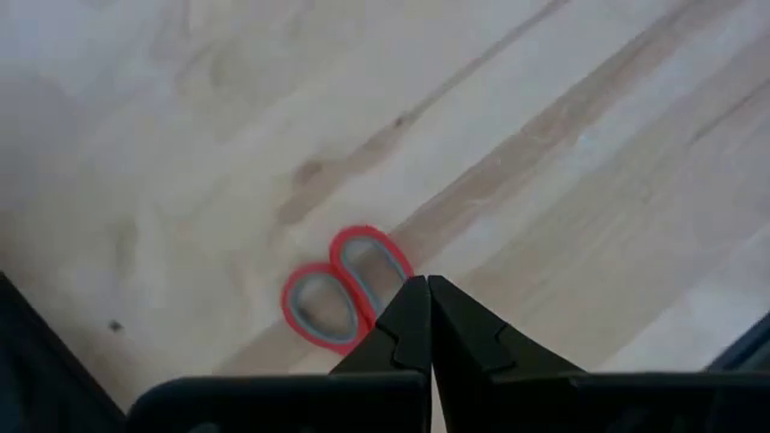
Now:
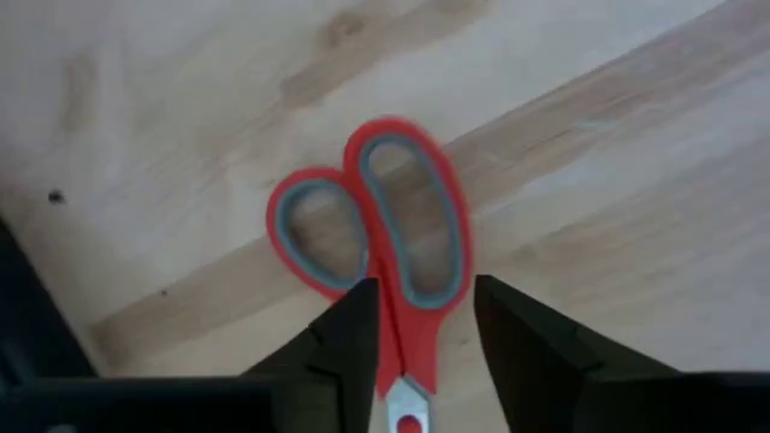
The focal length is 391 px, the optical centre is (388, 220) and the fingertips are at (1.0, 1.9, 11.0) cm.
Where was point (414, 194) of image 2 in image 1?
[377, 267]
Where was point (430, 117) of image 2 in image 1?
[377, 216]
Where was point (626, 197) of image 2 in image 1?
[507, 241]
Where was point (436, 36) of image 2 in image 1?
[370, 166]
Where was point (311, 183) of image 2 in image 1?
[307, 275]
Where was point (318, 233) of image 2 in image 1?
[318, 308]
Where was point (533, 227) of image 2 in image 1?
[457, 269]
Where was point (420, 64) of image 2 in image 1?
[364, 184]
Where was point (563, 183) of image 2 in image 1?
[467, 241]
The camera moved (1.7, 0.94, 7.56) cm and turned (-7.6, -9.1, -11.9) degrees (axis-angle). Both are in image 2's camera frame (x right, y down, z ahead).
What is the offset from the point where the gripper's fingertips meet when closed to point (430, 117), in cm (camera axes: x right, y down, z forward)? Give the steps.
In image 1: (377, 216)
Lens distortion: small
Corrected for the turn = (377, 216) rotated by (7.6, 9.1, 11.9) degrees = (446, 168)
Shift in y = 168 − 117 = 51 px
Pixels from centre = 168 − 220 = -52 px
Depth = (focal length × move down − pixels from centre × move ahead) ÷ shift = (391 × 0.94 − (-52) × 7.56) ÷ 51 = (367.54 − (-393.12)) ÷ 51 = 760.66 ÷ 51 = 14.9 cm
Right of the camera = (x − centre x) × depth ÷ focal length = (430 − 388) × 14.9 ÷ 391 = 1.6 cm
Down from the camera = (y − centre y) × depth ÷ focal length = (117 − 220) × 14.9 ÷ 391 = -3.9 cm
Offset = (right, down, depth) − fingertips = (1.6, -3.9, 14.9) − (1.0, 1.9, 11.0) = (0.6, -5.8, 3.9) cm
Would the fingertips close on that exact spot? no
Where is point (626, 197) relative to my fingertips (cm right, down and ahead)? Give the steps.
In image 1: (507, 241)
Lens distortion: small
Corrected for the turn = (507, 241) rotated by (7.6, 9.1, 11.9) degrees = (576, 221)
Shift in x = 576 − 626 = -50 px
Pixels from centre = 576 − 388 = 188 px
Depth = (focal length × move right − pixels from centre × move ahead) ÷ shift = (391 × 1.7 − 188 × 7.56) ÷ (-50) = (664.7 − 1421.28) ÷ (-50) = -756.58 ÷ (-50) = 15.1 cm
Right of the camera = (x − centre x) × depth ÷ focal length = (626 − 388) × 15.1 ÷ 391 = 9.2 cm
Down from the camera = (y − centre y) × depth ÷ focal length = (197 − 220) × 15.1 ÷ 391 = -0.9 cm
Offset = (right, down, depth) − fingertips = (9.2, -0.9, 15.1) − (1.0, 1.9, 11.0) = (8.2, -2.8, 4.1) cm
Would the fingertips close on that exact spot? no
